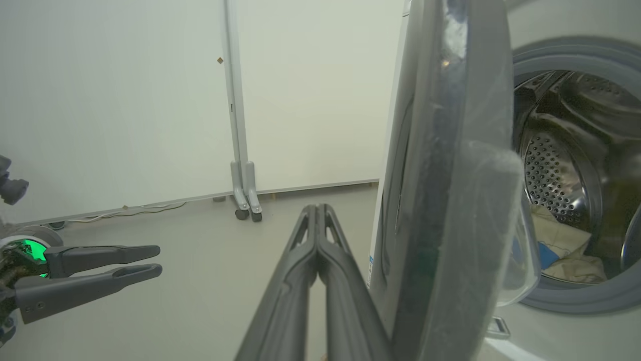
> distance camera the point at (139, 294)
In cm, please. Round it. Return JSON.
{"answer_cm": 70}
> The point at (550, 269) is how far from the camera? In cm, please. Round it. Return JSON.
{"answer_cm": 38}
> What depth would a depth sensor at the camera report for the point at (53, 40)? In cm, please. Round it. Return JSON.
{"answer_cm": 81}
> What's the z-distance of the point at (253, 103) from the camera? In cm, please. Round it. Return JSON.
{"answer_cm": 110}
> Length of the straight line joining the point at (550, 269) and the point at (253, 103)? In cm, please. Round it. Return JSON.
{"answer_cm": 109}
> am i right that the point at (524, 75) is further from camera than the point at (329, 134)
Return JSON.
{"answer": false}
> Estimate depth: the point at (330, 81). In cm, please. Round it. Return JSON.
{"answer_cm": 115}
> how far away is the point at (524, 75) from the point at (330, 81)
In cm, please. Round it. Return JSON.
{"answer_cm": 93}
